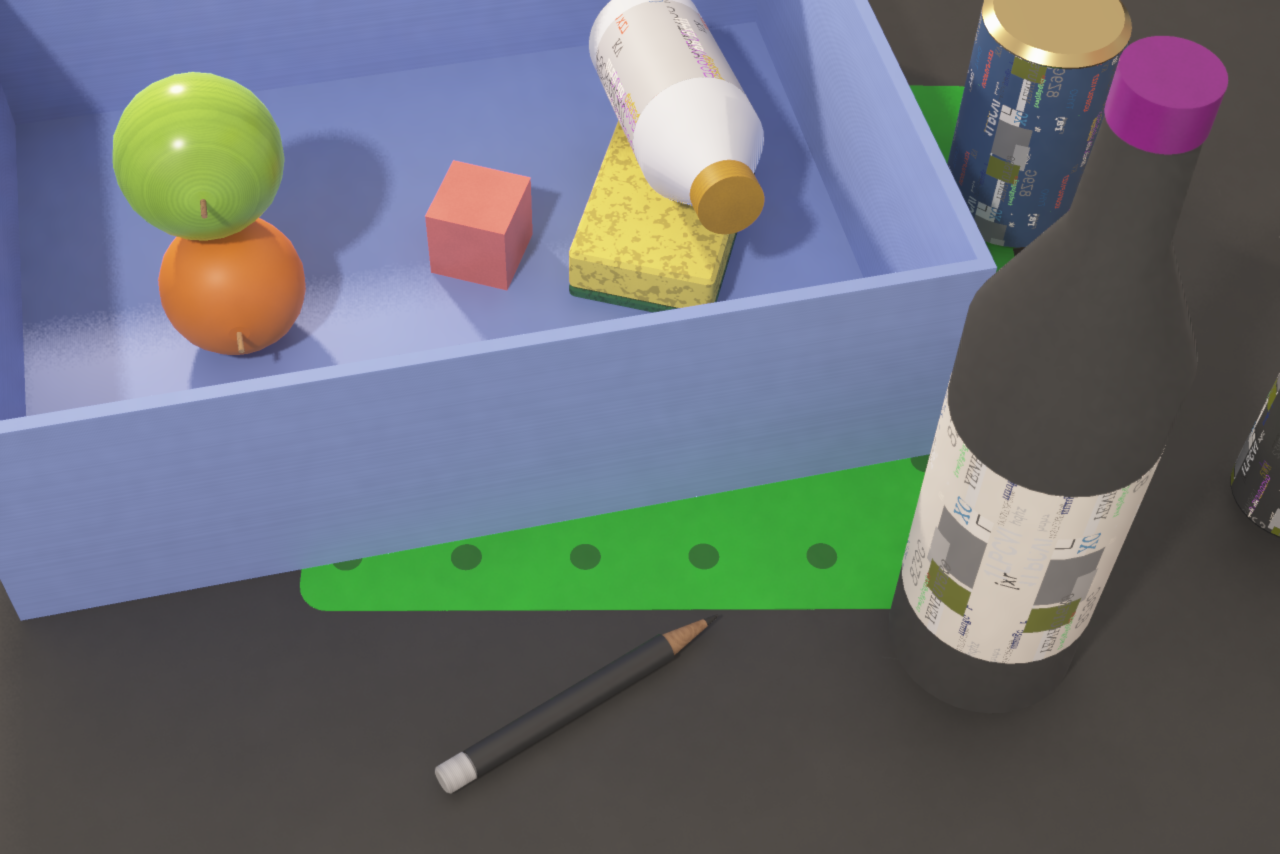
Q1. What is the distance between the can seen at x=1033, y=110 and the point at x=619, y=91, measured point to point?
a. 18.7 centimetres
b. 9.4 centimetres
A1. a. 18.7 centimetres

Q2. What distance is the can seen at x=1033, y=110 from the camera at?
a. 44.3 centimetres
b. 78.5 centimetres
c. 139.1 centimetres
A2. b. 78.5 centimetres

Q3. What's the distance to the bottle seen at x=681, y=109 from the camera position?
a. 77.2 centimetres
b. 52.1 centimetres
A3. a. 77.2 centimetres

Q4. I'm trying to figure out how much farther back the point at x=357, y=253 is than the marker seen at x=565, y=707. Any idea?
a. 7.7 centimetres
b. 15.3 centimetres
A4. b. 15.3 centimetres

